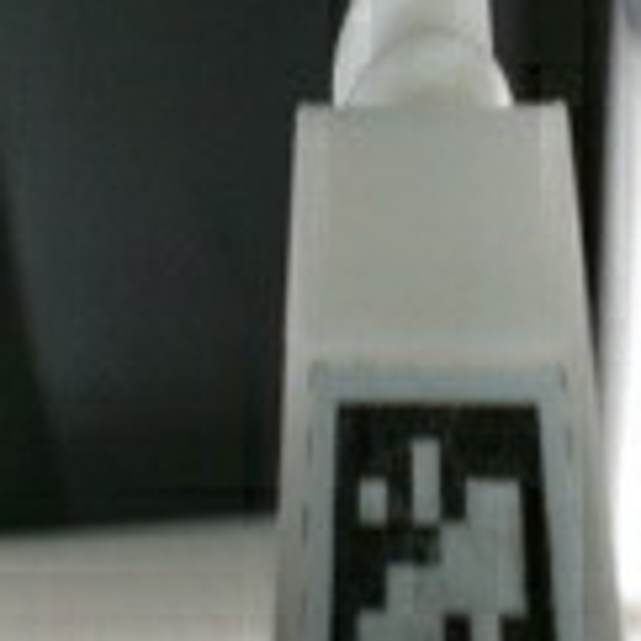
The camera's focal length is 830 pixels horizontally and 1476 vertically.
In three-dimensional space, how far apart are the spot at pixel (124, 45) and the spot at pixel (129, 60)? 0.2 cm
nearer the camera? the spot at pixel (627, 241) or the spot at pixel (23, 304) the spot at pixel (627, 241)
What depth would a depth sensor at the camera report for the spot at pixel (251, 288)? 21.2 cm
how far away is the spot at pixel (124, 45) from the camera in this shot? 19.7 cm
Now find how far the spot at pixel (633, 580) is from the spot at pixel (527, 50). 7.2 cm
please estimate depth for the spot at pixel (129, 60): 19.8 cm
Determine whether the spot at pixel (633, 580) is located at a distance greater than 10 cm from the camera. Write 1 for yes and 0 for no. 1
